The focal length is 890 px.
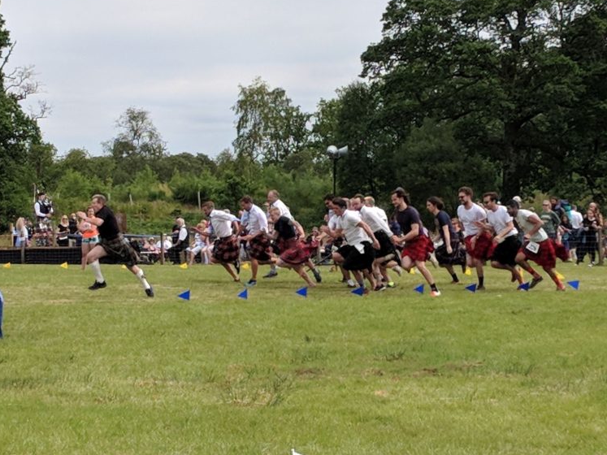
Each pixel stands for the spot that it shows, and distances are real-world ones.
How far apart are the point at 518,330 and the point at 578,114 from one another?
106ft

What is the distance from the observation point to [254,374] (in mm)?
7590

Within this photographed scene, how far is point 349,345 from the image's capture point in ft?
29.9

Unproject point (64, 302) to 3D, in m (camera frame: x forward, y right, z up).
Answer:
(12.94, -3.50, -1.10)

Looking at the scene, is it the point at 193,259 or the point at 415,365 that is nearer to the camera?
the point at 415,365

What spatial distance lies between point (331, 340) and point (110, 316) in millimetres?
3293

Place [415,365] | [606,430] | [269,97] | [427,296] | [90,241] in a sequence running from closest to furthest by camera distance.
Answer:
[606,430], [415,365], [427,296], [90,241], [269,97]

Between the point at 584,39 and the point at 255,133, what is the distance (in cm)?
3539

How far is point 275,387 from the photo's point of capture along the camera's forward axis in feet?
22.7

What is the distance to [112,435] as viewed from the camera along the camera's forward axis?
216 inches

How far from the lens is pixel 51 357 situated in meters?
8.28

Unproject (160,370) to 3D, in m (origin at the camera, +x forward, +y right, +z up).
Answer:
(7.73, -1.25, -1.24)

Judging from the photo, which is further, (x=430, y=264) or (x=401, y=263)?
(x=430, y=264)

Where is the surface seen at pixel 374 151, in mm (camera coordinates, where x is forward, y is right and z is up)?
(44258, 3515, 3781)

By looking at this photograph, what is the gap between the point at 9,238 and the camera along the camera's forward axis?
39488mm

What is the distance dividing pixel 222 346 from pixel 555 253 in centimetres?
795

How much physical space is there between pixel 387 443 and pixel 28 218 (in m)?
40.6

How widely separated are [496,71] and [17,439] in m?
37.4

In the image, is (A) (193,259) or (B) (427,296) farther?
(A) (193,259)

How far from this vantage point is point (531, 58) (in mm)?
39229

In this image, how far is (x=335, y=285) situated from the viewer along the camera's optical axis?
1635 centimetres

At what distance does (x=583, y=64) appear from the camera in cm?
3991

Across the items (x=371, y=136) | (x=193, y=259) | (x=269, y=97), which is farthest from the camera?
(x=269, y=97)
